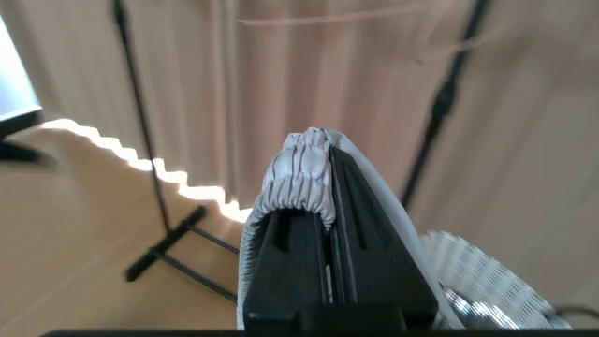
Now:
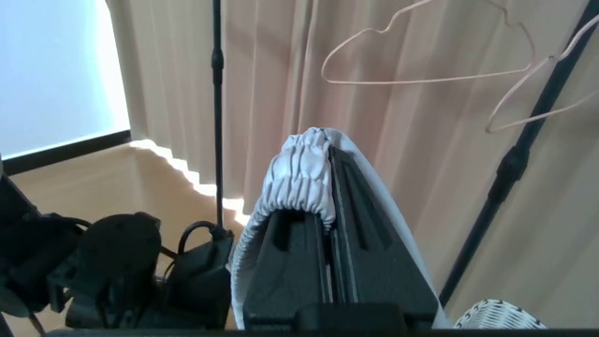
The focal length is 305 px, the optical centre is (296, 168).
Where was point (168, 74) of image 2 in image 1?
[70, 37]
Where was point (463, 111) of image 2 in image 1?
[396, 52]
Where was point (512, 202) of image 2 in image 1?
[447, 138]
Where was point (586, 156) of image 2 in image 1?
[507, 86]
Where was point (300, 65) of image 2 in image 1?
[223, 14]
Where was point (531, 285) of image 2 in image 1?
[466, 212]
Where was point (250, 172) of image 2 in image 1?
[188, 141]
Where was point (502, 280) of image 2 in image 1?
[442, 211]
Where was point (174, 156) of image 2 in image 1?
[102, 135]
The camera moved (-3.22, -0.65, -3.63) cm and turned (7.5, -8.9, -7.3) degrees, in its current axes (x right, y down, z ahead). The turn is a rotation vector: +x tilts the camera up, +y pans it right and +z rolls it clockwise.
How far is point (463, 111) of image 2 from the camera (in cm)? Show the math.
Same point in image 1: (396, 52)
Lens distortion: small
With the camera's turn undone = (396, 52) rotated by (-7.5, 8.9, 7.3) degrees = (459, 106)
Disparity in y = 106 − 111 = -5 px, too small to triangulate
Estimated depth ≈ 77.5 cm
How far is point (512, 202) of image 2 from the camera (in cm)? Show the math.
Same point in image 1: (447, 138)
Lens distortion: small
With the camera's turn undone = (447, 138) rotated by (-7.5, 8.9, 7.3) degrees = (512, 202)
Disparity in x = 512 − 512 = 0 px, too small to triangulate
Estimated depth ≈ 79.9 cm
